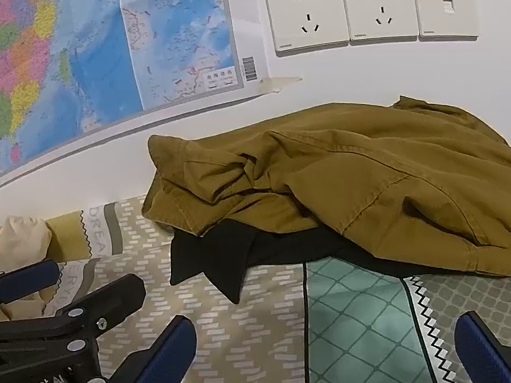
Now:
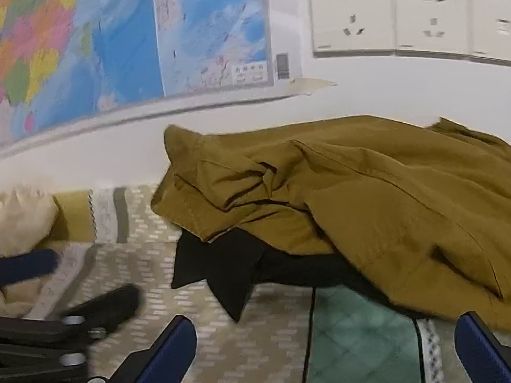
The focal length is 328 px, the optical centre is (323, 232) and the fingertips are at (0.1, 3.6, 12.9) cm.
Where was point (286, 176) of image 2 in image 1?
[265, 165]
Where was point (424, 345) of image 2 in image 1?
[413, 298]
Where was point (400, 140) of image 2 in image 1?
[366, 120]
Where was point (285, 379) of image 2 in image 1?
[288, 346]
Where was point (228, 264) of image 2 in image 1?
[222, 254]
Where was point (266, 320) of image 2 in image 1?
[264, 297]
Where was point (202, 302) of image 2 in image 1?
[201, 292]
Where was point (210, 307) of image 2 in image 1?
[210, 295]
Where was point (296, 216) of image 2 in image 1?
[279, 200]
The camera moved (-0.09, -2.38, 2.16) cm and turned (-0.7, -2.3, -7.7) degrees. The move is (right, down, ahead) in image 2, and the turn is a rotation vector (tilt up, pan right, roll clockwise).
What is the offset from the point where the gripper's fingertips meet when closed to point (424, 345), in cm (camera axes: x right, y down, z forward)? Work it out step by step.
Same point in image 1: (413, 298)
Lens distortion: too large to triangulate
Estimated depth ≈ 21.4 cm
Right of the camera ≈ 7.1 cm
Down from the camera ≈ 8.0 cm
Offset = (right, down, depth) − fingertips = (7.1, 8.0, 21.4) − (0.1, 3.6, 12.9) = (7.0, 4.4, 8.5) cm
Between the fingers? no
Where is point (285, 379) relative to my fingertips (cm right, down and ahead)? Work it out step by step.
Same point in image 1: (288, 346)
Lens distortion: too large to triangulate
Estimated depth ≈ 20.0 cm
Right of the camera ≈ -2.5 cm
Down from the camera ≈ 9.7 cm
Offset = (right, down, depth) − fingertips = (-2.5, 9.7, 20.0) − (0.1, 3.6, 12.9) = (-2.6, 6.1, 7.1) cm
Between the fingers? no
